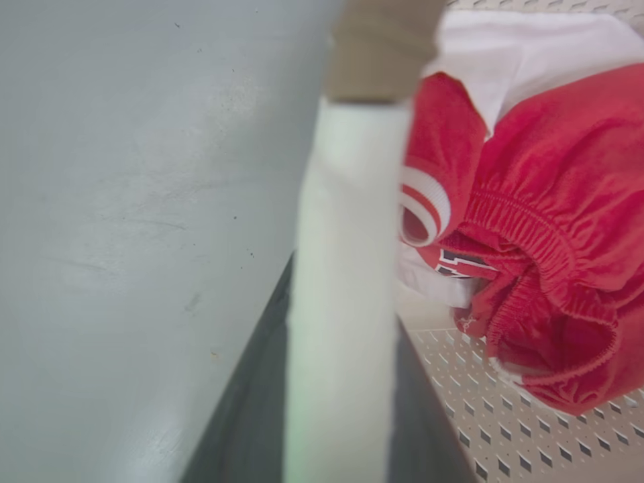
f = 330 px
The range from the camera to the point at x=217, y=50 is 0.179 meters.
The range from the camera to the point at x=142, y=334 is 0.259 meters.
The range from the camera to the point at x=574, y=300 is 0.186 meters.
The range from the camera to the point at x=536, y=172 is 0.161 meters.
